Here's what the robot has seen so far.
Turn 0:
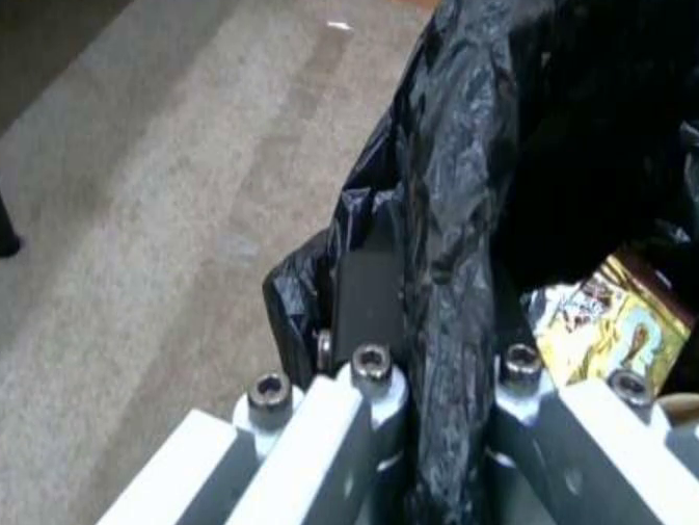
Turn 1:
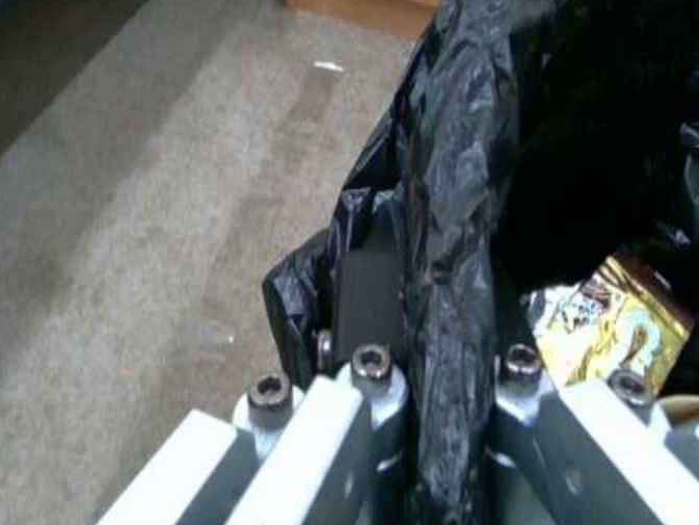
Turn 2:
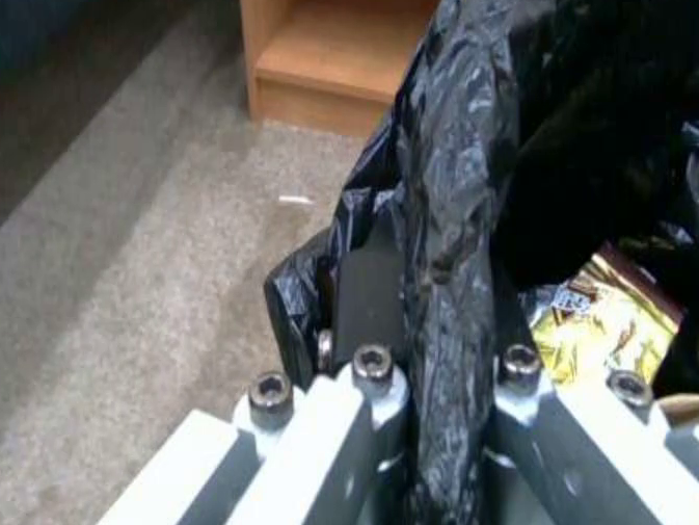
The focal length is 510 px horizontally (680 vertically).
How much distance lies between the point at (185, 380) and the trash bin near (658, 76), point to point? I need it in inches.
About 17.5 inches

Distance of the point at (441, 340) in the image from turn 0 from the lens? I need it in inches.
About 3.7 inches

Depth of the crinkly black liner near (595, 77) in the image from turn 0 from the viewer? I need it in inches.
About 6.7 inches

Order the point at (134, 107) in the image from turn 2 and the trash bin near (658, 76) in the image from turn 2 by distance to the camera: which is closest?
The trash bin near (658, 76) in the image from turn 2

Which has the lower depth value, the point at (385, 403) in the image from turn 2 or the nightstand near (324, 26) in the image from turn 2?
The point at (385, 403) in the image from turn 2

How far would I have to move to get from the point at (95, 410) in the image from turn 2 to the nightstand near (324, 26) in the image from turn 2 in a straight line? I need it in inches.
About 20.8 inches

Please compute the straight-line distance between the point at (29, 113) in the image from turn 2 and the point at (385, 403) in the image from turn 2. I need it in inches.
About 32.5 inches

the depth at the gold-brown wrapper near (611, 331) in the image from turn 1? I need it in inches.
About 9.1 inches

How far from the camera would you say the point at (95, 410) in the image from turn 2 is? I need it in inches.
About 18.8 inches

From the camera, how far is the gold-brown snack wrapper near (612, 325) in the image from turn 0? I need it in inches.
About 9.1 inches

